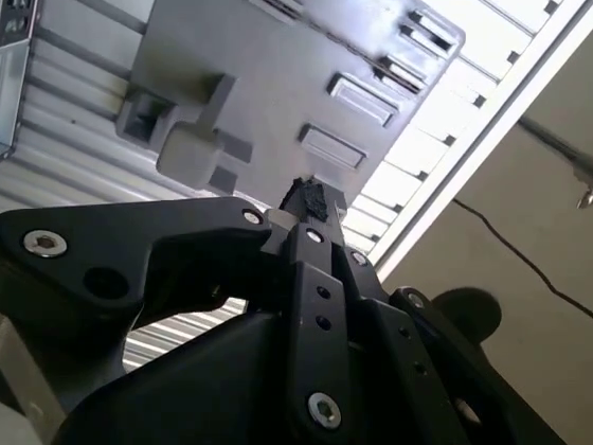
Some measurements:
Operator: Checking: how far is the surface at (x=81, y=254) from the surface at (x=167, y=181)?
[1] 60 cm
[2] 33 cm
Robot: 2
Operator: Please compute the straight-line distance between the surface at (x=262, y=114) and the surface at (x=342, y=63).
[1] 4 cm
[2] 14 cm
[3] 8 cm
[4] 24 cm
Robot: 3
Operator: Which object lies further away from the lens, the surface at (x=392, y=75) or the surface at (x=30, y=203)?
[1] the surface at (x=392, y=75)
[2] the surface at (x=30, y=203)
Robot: 2
